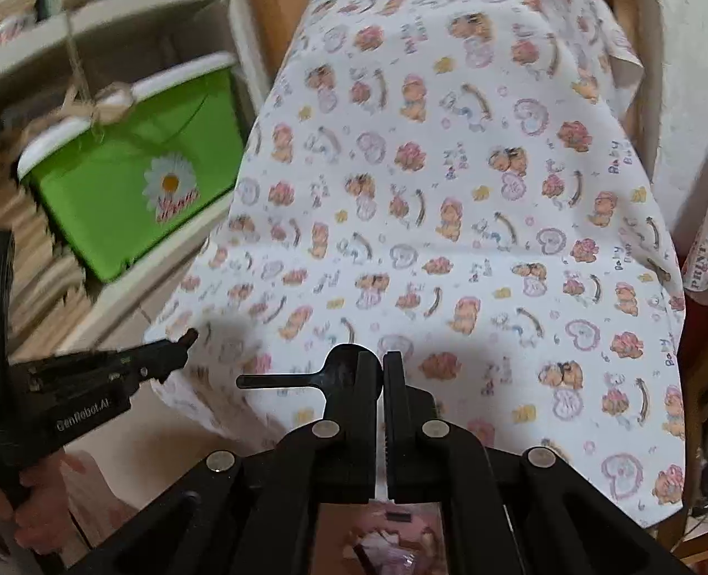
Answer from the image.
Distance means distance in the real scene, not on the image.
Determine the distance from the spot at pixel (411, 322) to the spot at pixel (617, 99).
43 cm
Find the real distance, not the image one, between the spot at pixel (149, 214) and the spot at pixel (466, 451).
I get 60 cm.
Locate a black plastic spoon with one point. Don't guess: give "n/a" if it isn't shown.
(289, 380)
